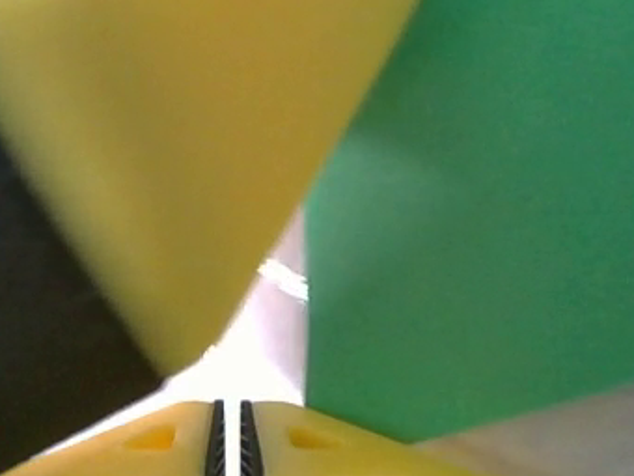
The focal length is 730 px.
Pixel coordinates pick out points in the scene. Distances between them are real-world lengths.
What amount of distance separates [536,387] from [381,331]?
0.056ft

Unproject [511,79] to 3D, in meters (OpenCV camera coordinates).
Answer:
(0.016, -0.013, 0.062)

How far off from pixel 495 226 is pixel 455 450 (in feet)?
0.101

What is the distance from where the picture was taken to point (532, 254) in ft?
0.223

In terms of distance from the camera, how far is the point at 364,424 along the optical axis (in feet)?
0.301

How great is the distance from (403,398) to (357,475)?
0.014 meters

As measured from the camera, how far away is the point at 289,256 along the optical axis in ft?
0.302

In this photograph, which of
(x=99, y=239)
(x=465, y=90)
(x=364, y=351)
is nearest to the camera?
(x=99, y=239)

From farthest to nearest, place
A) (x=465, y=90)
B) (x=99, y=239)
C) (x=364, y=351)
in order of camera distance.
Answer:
(x=364, y=351) > (x=465, y=90) > (x=99, y=239)

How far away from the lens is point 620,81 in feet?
0.185

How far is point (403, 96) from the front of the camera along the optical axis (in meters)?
0.069

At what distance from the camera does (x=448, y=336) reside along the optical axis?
0.257ft

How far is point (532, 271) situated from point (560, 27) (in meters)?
0.022

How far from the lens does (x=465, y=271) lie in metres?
0.073

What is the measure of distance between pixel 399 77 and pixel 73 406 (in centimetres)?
4.0

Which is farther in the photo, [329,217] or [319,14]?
[329,217]

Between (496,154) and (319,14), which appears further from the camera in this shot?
(496,154)

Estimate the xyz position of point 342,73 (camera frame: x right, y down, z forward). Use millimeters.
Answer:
(2, -12, 52)

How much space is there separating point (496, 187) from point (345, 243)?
0.020 meters

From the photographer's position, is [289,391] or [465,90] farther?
[289,391]

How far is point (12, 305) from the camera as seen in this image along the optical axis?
0.039 meters

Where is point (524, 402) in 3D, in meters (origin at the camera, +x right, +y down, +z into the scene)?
(0.020, 0.016, 0.076)

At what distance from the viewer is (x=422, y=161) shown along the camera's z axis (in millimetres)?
71
